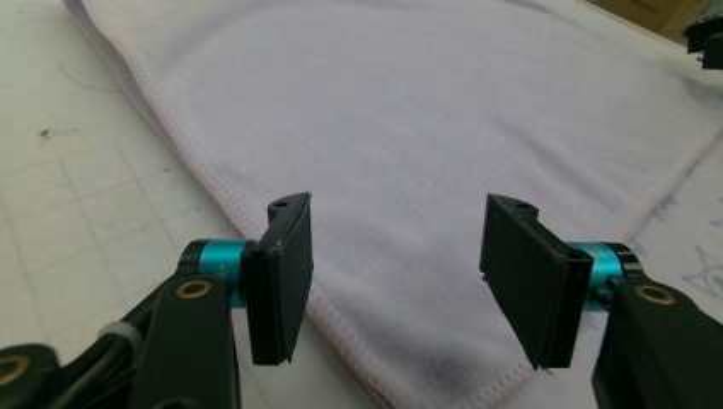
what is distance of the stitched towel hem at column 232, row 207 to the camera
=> ~5.4 inches
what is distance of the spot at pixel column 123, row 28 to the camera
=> ~8.2 inches
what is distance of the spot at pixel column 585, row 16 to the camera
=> ~15.7 inches
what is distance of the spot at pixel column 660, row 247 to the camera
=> ~6.6 inches
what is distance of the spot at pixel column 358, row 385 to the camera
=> ~4.2 inches
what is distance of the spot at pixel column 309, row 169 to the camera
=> ~6.3 inches
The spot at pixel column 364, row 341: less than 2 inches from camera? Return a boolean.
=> False
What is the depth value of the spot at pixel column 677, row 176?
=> ~8.3 inches
